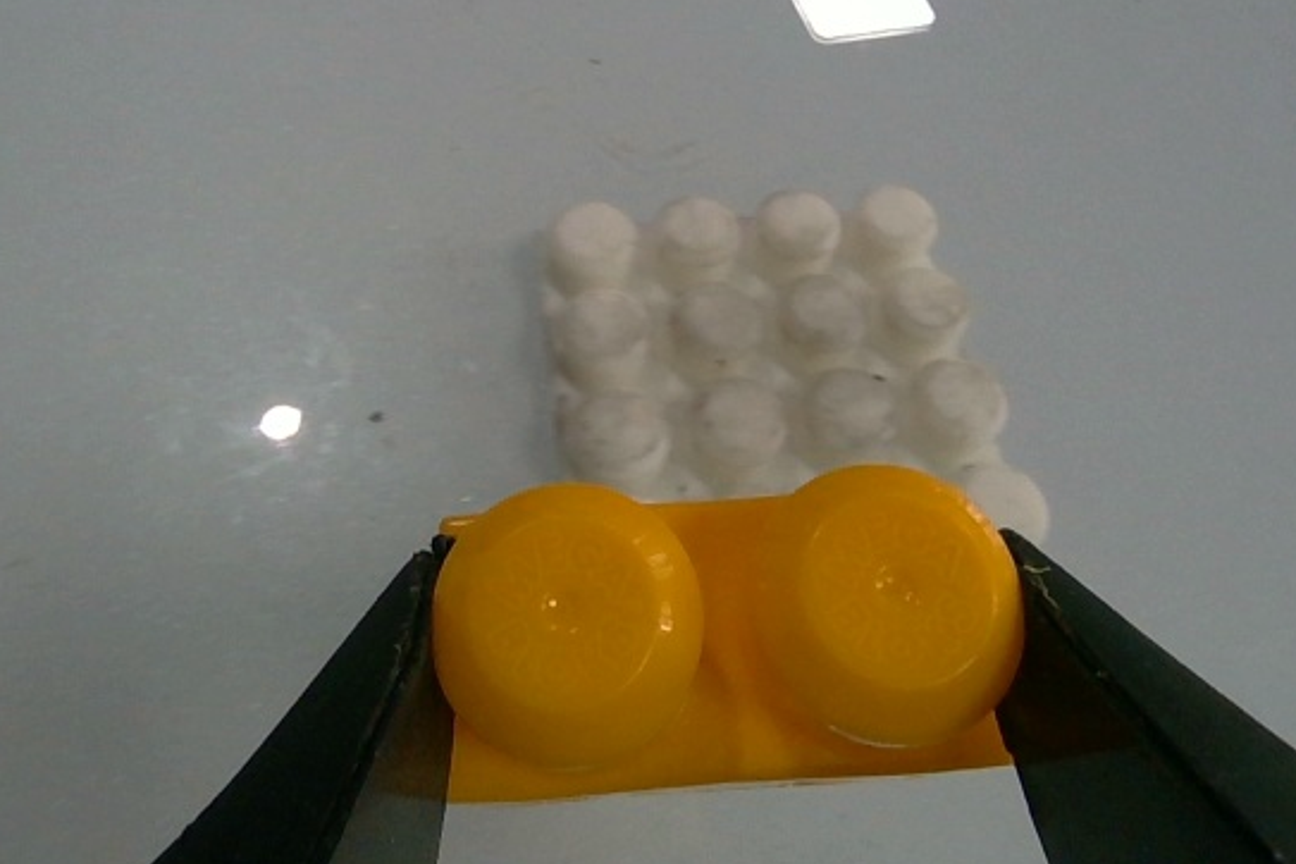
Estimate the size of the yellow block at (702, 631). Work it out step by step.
True size ~ 5.3 cm
Edge pixels: (434, 650), (1020, 609)
Apparent size = sqrt((1020 - 434)**2 + (650 - 609)**2) = 587 px
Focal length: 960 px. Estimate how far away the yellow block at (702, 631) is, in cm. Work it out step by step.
Distance from the camera = focal length * true size / apparent size = 960 * 5.3 / 587 = 8.7 cm
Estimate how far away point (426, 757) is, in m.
0.080
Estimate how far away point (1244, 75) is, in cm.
38.4
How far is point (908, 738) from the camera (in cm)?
8.7
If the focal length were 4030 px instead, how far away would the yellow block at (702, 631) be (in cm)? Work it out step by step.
Distance from the camera = focal length * true size / apparent size = 4030 * 5.3 / 587 = 36.4 cm
